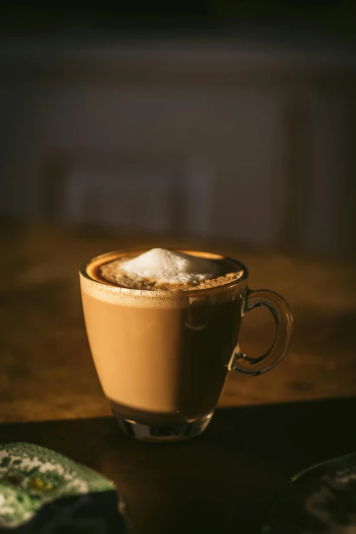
larger by longest dimension, the mug rim vs the clear glass handle: the mug rim
grip width for the clear glass handle: 2.9 cm
length of the milk foam: 5.2 cm
the glass mug width: 10.0 cm
